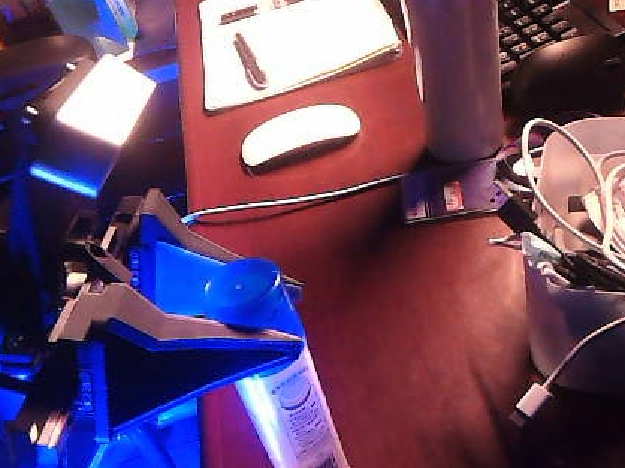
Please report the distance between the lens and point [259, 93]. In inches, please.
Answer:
28.8
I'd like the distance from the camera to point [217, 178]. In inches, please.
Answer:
25.3
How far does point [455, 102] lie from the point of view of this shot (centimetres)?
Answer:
53.0
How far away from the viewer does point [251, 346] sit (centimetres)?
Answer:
27.8
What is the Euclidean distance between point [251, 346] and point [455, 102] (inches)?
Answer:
12.7
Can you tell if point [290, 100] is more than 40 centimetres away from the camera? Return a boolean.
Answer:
true
